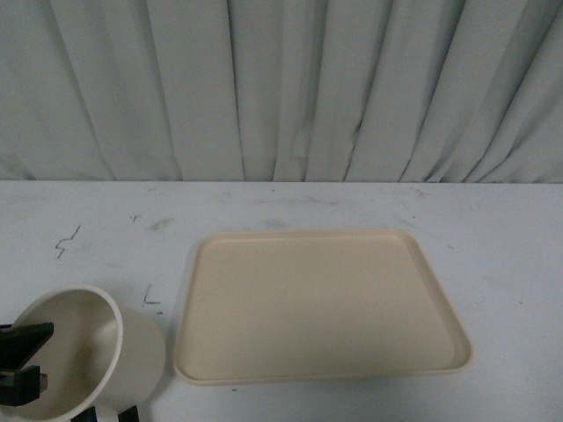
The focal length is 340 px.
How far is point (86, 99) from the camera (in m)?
0.51
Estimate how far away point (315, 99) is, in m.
0.53
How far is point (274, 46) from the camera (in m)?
0.49
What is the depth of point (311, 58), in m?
0.49
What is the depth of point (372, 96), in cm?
50.9
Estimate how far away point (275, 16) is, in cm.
45.5
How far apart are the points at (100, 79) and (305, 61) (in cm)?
28.9
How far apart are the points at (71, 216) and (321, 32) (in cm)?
47.3
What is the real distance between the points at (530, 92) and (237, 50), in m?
0.44
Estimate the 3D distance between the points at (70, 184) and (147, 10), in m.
0.36
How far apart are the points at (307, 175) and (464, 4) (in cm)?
33.0
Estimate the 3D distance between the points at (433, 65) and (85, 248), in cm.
56.4
